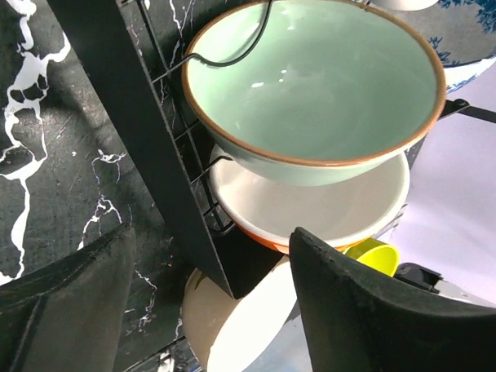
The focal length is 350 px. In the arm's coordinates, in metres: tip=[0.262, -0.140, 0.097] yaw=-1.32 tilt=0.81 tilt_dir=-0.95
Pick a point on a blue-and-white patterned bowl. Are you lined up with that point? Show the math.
Blue-and-white patterned bowl: at (471, 24)
Going straight down, the gripper lands at: (110, 158)
Offset right in the image ≈ 0.228 m
Offset up in the image ≈ 0.055 m
Image right, in the arm's axes = (cos(yaw), sin(yaw)) = (cos(-1.32), sin(-1.32)) = (0.248, -0.969)
Image up, in the arm's axes = (-sin(yaw), cos(yaw)) = (0.969, 0.248)
Move = offset right * image right + offset up * image up = 0.228 * (0.248, -0.969) + 0.055 * (0.969, 0.248) = (0.110, -0.207) m
New position = tip + move = (0.262, -0.140) + (0.110, -0.207) = (0.372, -0.347) m
Distance to move = sqrt(0.110^2 + (-0.207)^2) = 0.234 m
Lined up (within 0.02 m)? 0.234 >= 0.02, so no
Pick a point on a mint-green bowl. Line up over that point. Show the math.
Mint-green bowl: at (329, 63)
Going straight down, the gripper lands at: (110, 158)
Offset right in the image ≈ 0.125 m
Offset up in the image ≈ 0.039 m
Image right, in the arm's axes = (cos(yaw), sin(yaw)) = (cos(-1.32), sin(-1.32)) = (0.248, -0.969)
Image up, in the arm's axes = (-sin(yaw), cos(yaw)) = (0.969, 0.248)
Move = offset right * image right + offset up * image up = 0.125 * (0.248, -0.969) + 0.039 * (0.969, 0.248) = (0.069, -0.111) m
New position = tip + move = (0.262, -0.140) + (0.069, -0.111) = (0.331, -0.251) m
Distance to move = sqrt(0.069^2 + (-0.111)^2) = 0.131 m
Lined up to begin with (within 0.02 m)? 0.131 >= 0.02, so no
